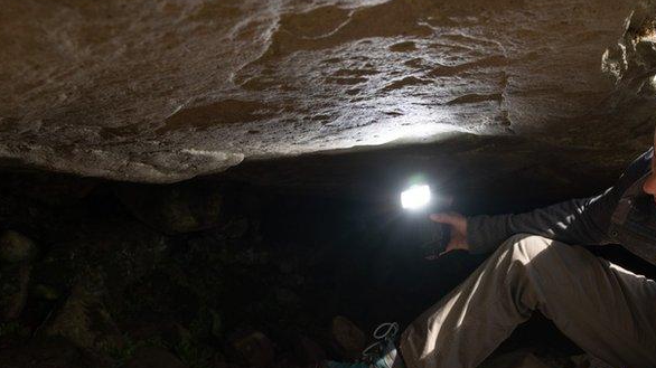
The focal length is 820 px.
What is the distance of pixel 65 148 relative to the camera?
2717mm

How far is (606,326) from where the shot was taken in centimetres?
304

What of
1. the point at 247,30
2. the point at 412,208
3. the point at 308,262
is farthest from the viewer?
the point at 308,262

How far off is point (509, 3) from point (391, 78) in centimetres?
56

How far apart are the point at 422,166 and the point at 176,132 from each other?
1442 millimetres

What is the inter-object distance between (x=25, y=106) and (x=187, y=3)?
689 millimetres

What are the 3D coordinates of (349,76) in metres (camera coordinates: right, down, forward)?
(0.07, -0.31, 2.42)

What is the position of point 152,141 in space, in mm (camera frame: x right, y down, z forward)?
(-574, -138, 2790)

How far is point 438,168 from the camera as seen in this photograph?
12.7ft

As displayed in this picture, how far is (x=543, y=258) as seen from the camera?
9.92 feet

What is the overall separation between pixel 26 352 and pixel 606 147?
258 centimetres

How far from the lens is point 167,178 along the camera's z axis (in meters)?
3.16

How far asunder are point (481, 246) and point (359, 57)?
4.10 feet

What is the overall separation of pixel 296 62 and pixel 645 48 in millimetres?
1341

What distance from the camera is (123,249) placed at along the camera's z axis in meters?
3.93

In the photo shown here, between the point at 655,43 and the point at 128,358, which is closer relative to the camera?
the point at 655,43

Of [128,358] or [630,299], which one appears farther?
[128,358]

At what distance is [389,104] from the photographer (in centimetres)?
277

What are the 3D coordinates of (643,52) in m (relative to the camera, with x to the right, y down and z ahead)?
(1.11, -0.47, 2.82)

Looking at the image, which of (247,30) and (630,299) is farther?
(630,299)

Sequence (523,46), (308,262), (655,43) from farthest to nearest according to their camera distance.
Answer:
(308,262) > (655,43) > (523,46)

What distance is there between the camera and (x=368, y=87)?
2560 millimetres

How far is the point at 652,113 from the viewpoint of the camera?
327 centimetres
